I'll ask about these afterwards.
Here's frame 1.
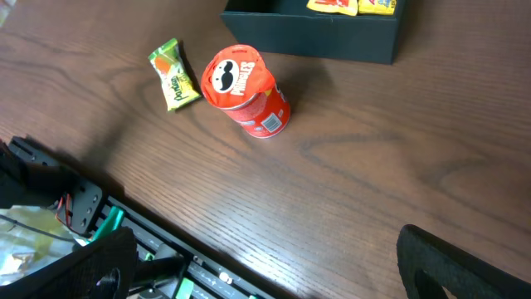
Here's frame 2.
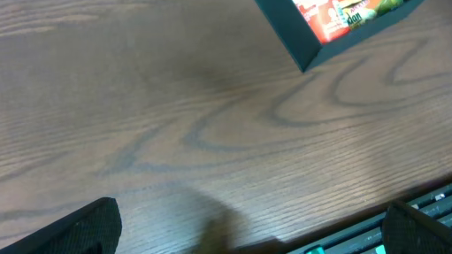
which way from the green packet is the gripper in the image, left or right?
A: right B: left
B
